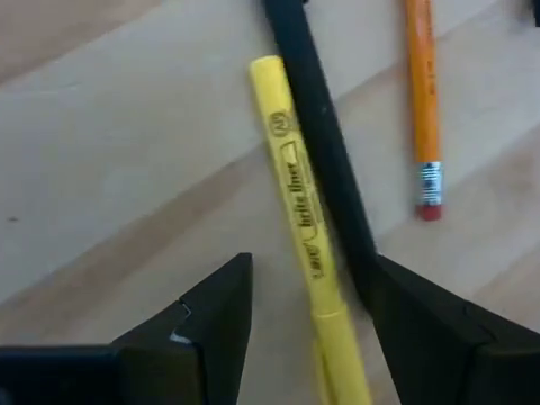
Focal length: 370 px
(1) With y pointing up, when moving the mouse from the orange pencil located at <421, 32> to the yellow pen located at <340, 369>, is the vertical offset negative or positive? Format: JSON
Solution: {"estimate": "negative"}
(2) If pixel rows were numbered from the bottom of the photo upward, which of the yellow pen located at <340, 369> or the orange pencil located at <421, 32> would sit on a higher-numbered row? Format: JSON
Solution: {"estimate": "the orange pencil"}
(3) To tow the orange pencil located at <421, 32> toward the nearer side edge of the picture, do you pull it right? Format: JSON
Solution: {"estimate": "yes"}
